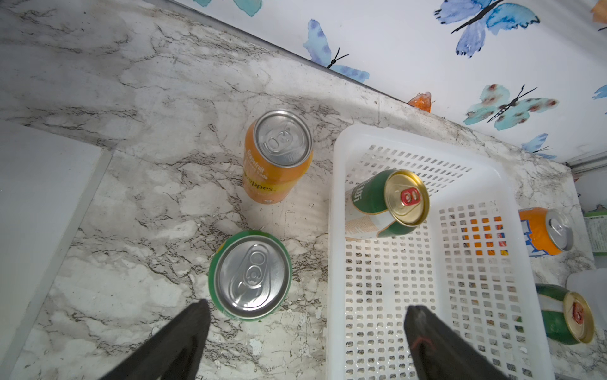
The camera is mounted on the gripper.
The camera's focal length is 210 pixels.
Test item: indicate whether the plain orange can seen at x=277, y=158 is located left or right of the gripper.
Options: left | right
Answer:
left
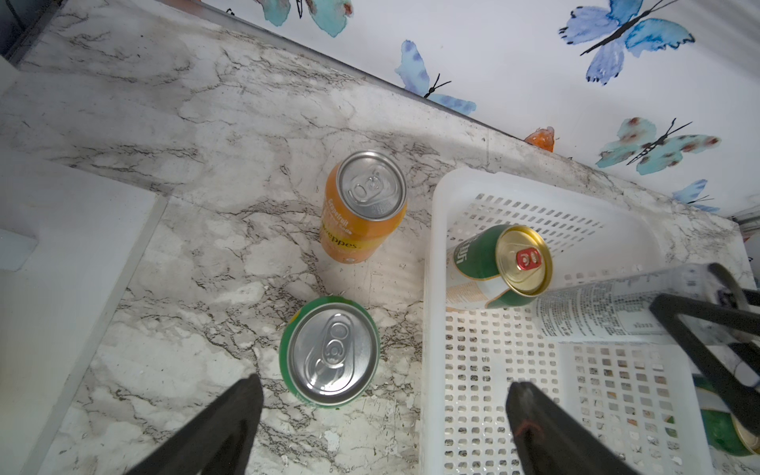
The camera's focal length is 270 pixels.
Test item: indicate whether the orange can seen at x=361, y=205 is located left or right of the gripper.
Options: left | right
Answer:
left
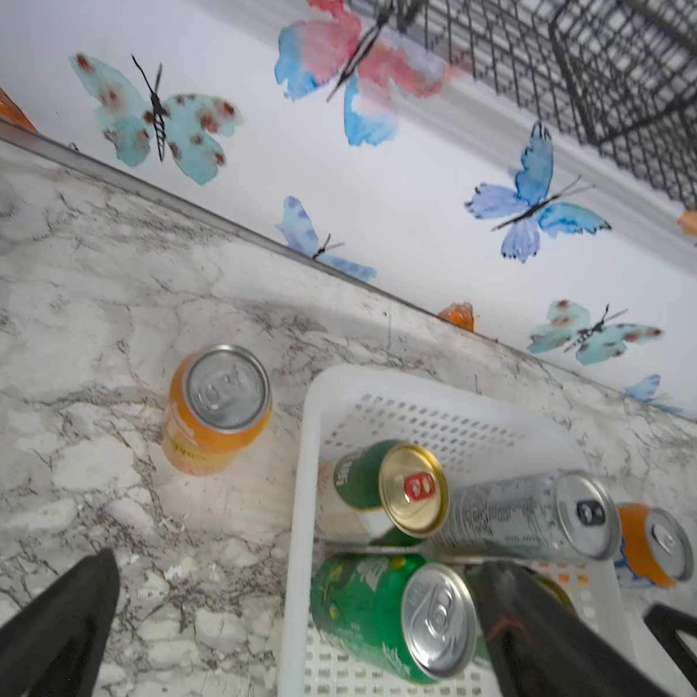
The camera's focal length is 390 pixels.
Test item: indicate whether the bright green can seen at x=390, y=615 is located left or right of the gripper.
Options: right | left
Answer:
right
